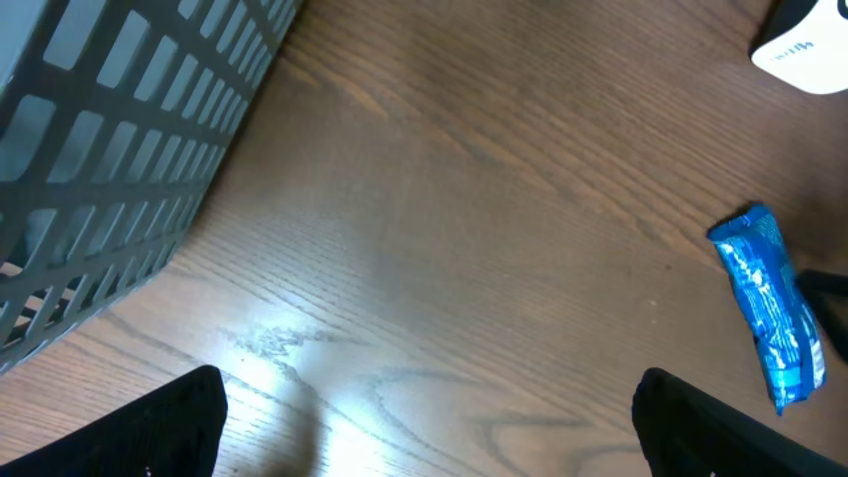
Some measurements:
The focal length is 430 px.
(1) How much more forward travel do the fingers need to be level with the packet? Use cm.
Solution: 25.4 cm.
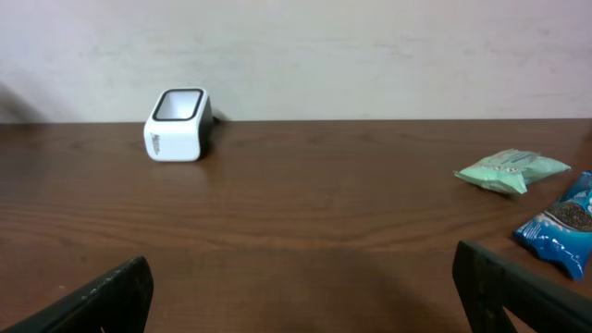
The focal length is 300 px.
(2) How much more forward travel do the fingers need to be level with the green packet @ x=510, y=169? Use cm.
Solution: 26.3 cm.
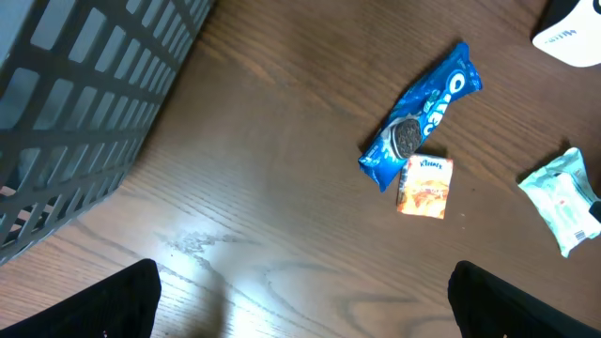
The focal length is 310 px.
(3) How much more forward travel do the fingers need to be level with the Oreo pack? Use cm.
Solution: 27.6 cm.
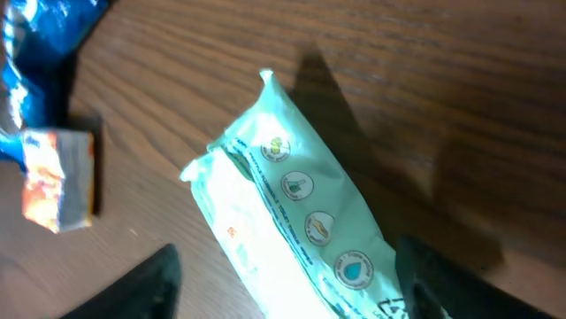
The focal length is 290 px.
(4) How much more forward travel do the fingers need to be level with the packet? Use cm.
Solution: 2.0 cm.
